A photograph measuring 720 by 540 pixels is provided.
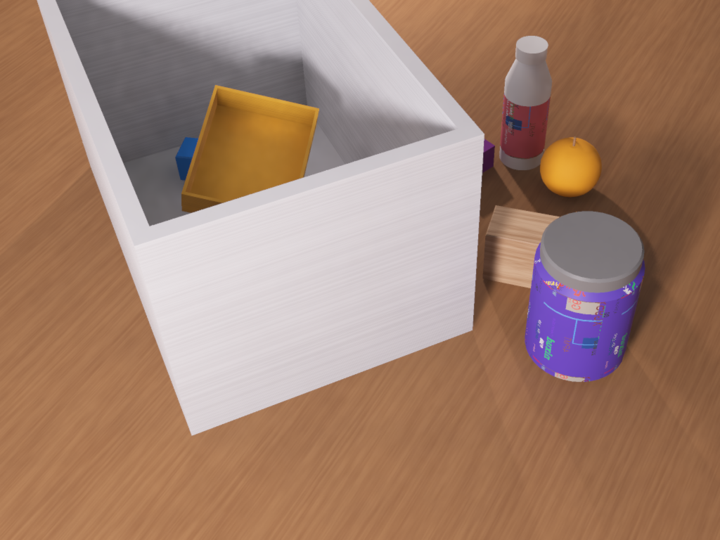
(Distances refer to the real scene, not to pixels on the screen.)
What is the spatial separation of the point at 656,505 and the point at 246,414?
0.33 meters

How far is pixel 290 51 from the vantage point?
1026 millimetres

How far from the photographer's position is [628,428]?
0.78m

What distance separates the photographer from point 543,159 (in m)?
0.95

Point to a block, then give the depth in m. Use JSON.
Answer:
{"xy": [513, 245], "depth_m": 0.853}

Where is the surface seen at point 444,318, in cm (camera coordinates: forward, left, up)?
(82.7, -7.3, -4.2)

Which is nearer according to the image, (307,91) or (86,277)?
(86,277)

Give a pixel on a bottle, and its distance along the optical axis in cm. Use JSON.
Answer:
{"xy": [526, 105], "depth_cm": 94.1}

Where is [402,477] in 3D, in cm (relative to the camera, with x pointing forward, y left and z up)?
(75.5, -3.3, -16.2)

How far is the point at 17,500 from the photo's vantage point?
2.480 feet

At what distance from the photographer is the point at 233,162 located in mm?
874

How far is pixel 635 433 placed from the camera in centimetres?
77.3

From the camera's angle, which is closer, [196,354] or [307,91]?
[196,354]

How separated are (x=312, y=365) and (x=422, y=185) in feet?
0.61

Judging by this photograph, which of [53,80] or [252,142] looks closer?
[252,142]

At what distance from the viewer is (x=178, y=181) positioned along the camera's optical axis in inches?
39.69

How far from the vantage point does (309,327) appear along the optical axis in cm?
76.0

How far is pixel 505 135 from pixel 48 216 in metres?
0.47

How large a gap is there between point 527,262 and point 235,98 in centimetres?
30.6
